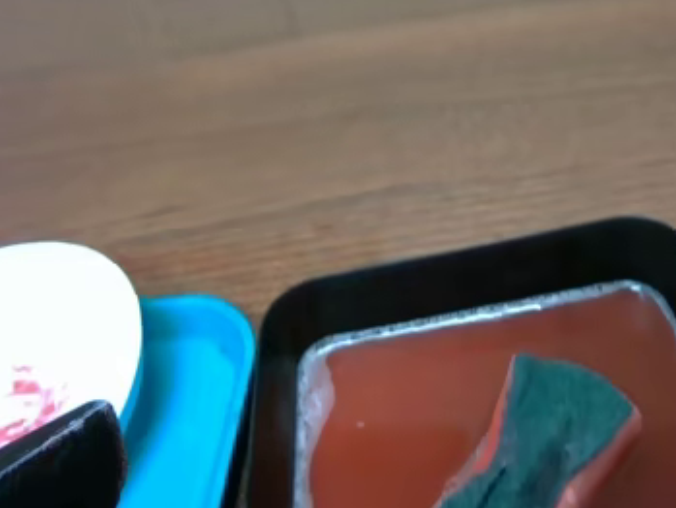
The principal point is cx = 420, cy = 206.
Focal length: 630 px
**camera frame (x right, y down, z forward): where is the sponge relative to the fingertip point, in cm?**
[5.4, 4.5, 13.8]

